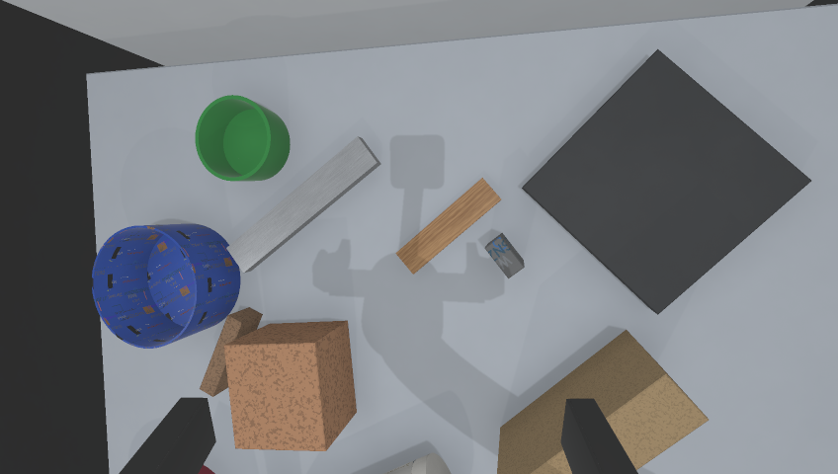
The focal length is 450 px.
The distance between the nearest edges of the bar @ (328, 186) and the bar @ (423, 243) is 8cm.
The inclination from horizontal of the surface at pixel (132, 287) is 90 degrees.
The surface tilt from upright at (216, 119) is 4 degrees.
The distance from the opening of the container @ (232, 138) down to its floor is 3cm.
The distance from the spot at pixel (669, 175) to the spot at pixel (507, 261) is 15cm.
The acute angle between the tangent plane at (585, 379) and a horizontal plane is 90 degrees.
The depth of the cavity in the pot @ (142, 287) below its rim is 6cm.
